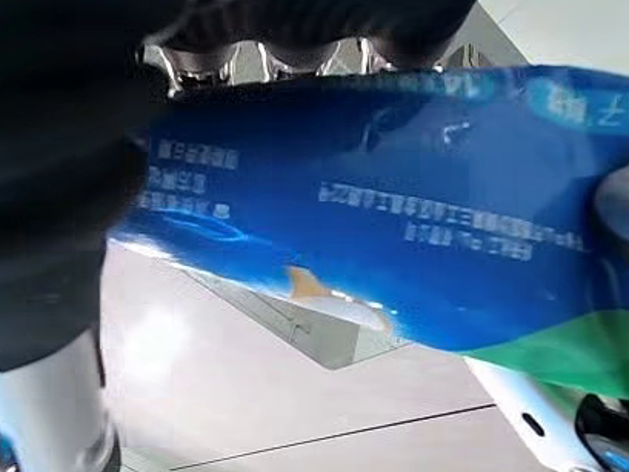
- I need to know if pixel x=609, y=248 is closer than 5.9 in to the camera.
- Yep.
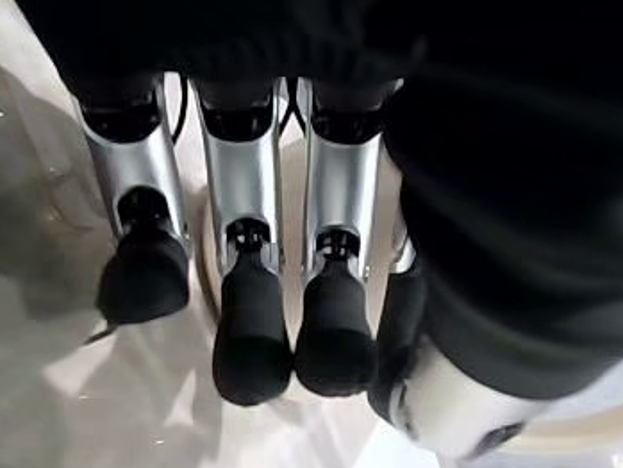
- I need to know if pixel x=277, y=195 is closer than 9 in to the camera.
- Yep.
